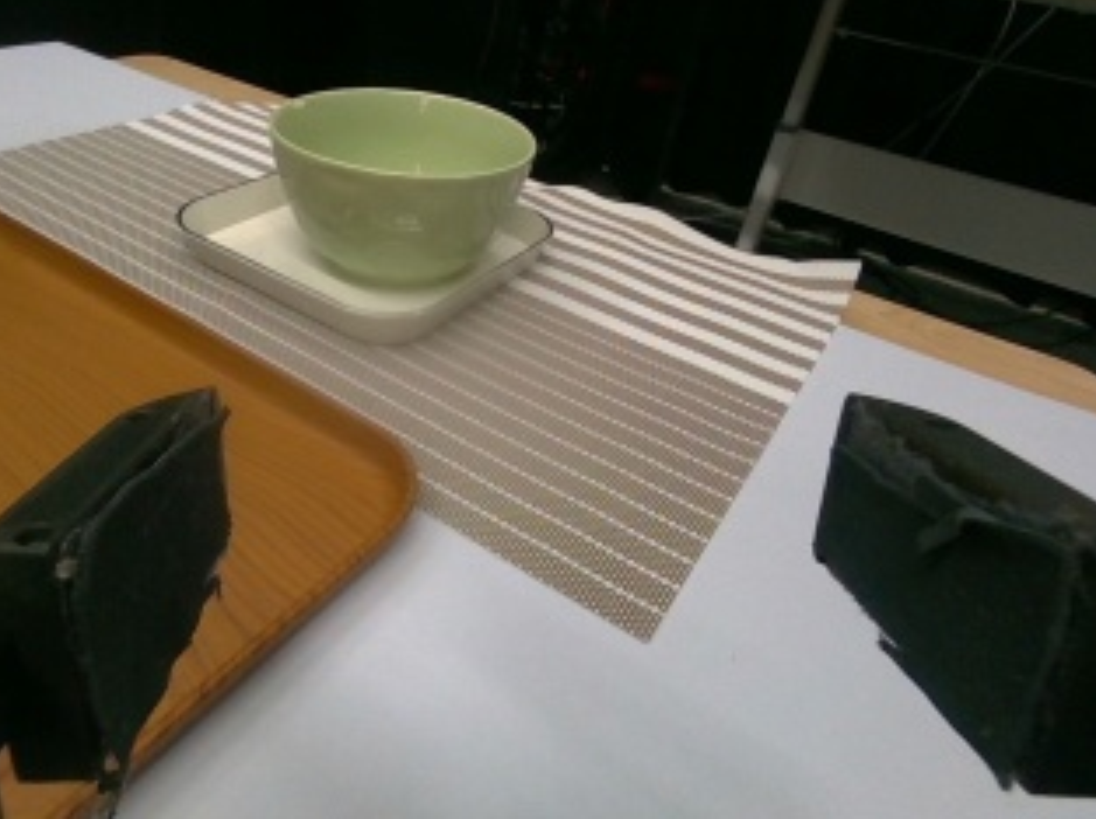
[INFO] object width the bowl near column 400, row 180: 0.101 meters
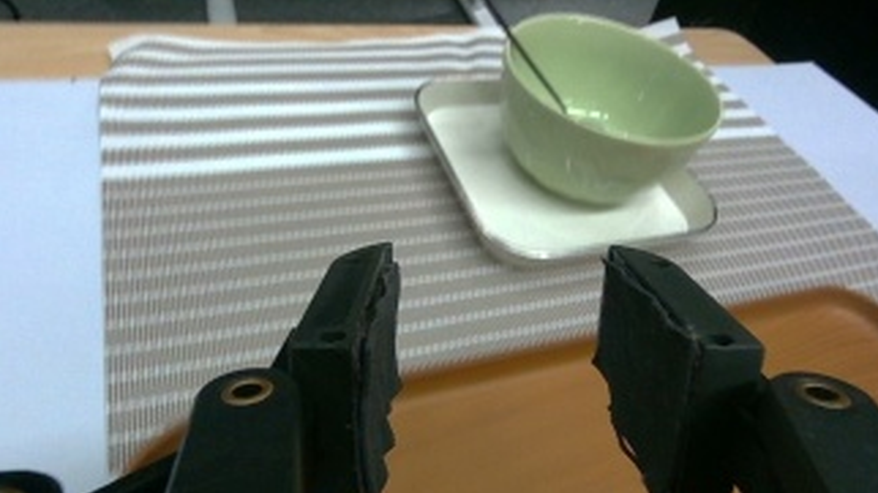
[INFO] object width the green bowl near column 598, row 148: 0.101 meters
